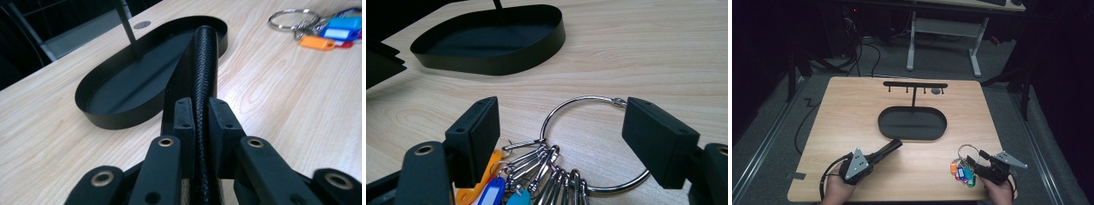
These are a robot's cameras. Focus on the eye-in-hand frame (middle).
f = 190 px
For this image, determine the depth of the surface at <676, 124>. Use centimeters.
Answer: Its depth is about 7.0 cm.
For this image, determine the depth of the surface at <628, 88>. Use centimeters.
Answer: Its depth is about 17.9 cm.
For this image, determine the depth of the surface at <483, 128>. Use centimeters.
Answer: Its depth is about 8.0 cm.
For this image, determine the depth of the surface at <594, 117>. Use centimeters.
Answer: Its depth is about 16.5 cm.
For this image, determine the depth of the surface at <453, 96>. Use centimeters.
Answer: Its depth is about 24.2 cm.
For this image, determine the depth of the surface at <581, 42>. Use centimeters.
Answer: Its depth is about 26.1 cm.
